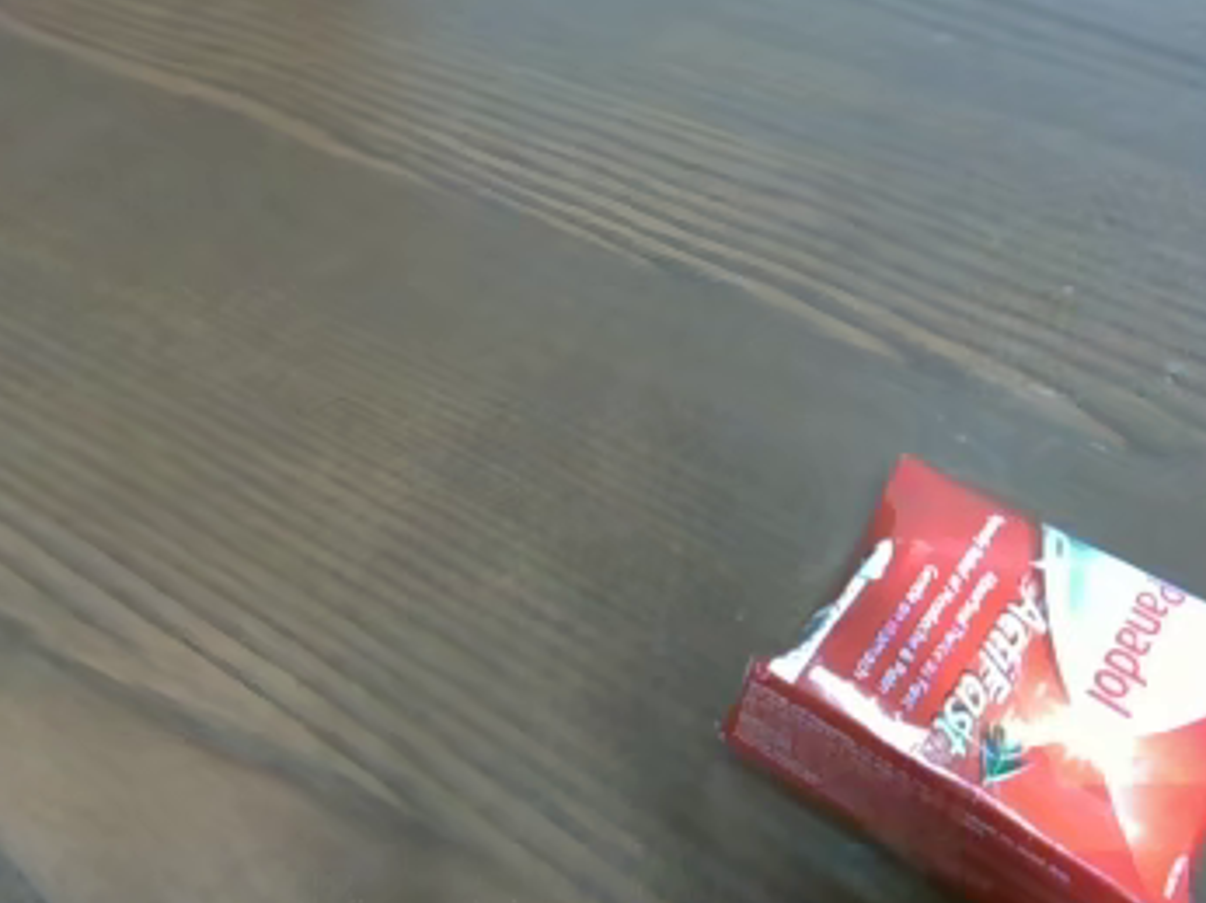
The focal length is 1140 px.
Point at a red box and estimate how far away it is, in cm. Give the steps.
Position in the image: (1012, 706)
Opposite edges: (929, 869), (1090, 548)
Apparent size = sqrt((1090 - 929)**2 + (869 - 548)**2) = 359 px
Actual size ~ 6.9 cm
Depth = focal length * actual size / apparent size = 1140 * 6.9 / 359 = 21.9 cm
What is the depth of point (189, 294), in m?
0.324
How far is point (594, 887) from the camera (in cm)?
21.8
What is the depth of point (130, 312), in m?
0.320
